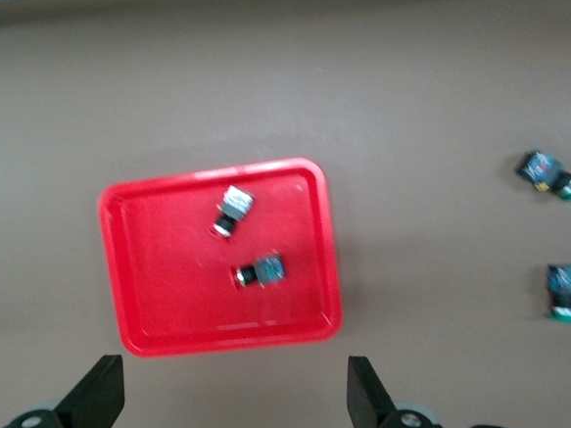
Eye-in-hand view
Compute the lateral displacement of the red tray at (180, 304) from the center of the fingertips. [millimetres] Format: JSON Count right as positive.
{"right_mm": -113}
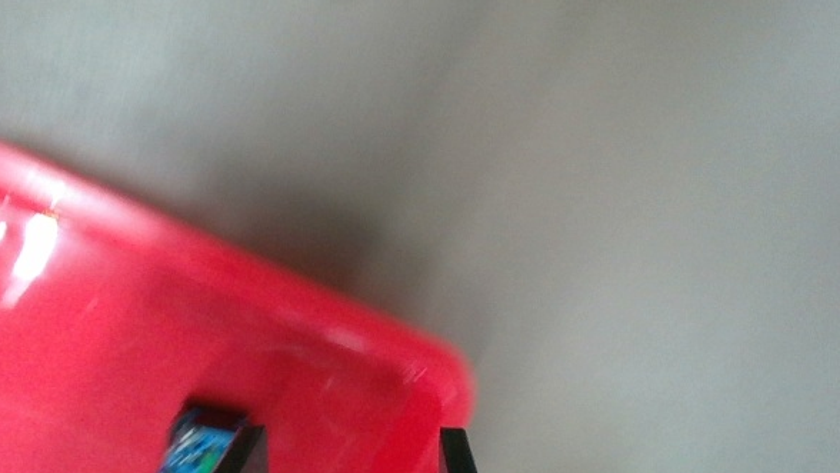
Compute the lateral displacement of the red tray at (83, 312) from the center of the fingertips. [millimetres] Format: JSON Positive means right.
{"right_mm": -120}
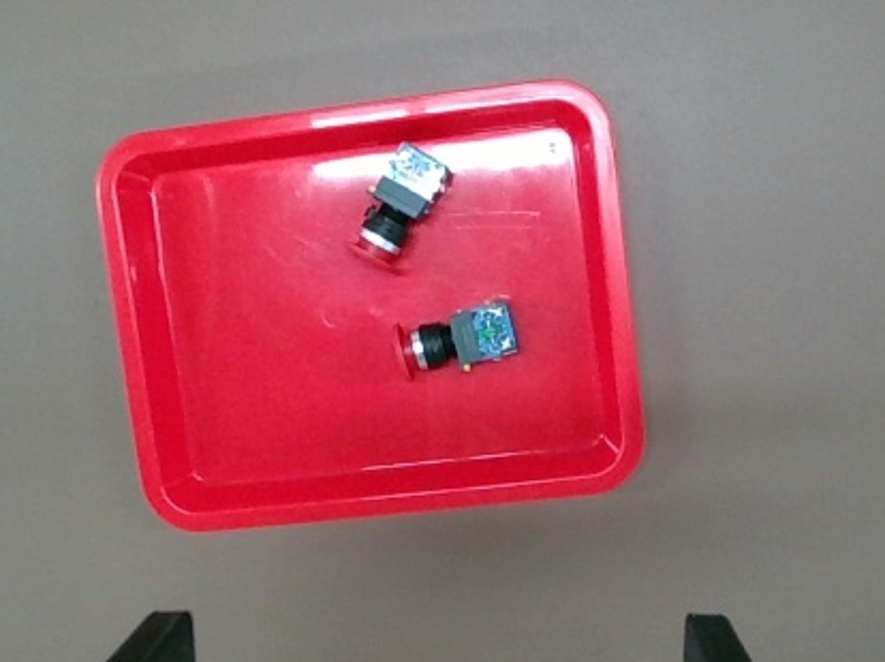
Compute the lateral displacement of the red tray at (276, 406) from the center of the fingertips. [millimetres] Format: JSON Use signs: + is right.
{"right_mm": -138}
